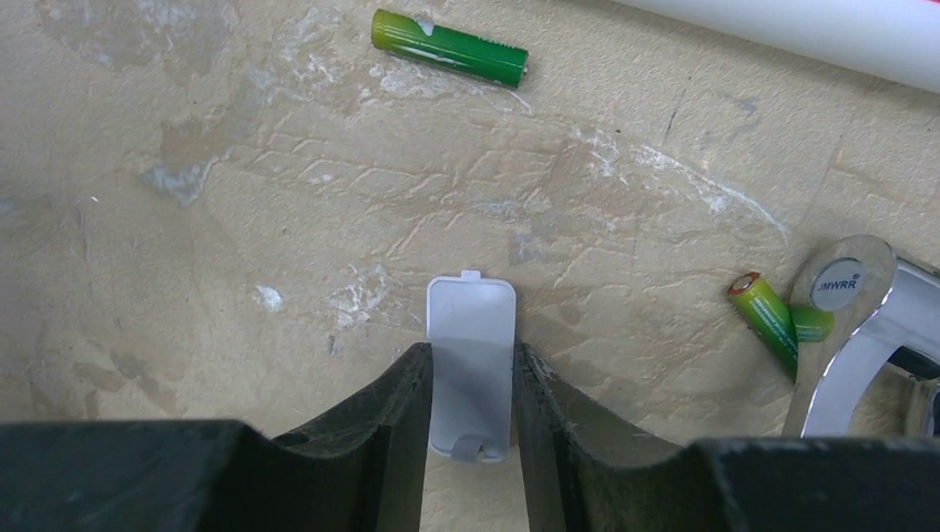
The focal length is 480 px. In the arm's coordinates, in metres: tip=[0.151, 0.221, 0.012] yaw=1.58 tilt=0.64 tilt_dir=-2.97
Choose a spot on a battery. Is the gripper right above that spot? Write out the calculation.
Battery: pixel (461, 52)
Going straight down, the gripper lands at: (474, 354)
Offset right in the picture ≈ -0.002 m
Offset up in the picture ≈ 0.087 m
Picture right, in the arm's axes = (cos(yaw), sin(yaw)) = (cos(1.58), sin(1.58)) = (-0.009, 1.000)
Picture up, in the arm's axes = (-sin(yaw), cos(yaw)) = (-1.000, -0.009)
Move = offset right × picture right + offset up × picture up = -0.002 × (-0.009, 1.000) + 0.087 × (-1.000, -0.009) = (-0.087, -0.003) m
Target = tip + move = (0.151, 0.221) + (-0.087, -0.003) = (0.064, 0.218) m
Distance to move = √((-0.087)² + (-0.003)²) = 0.087 m
Lined up (within 0.02 m)? 0.087 ≥ 0.02, so no
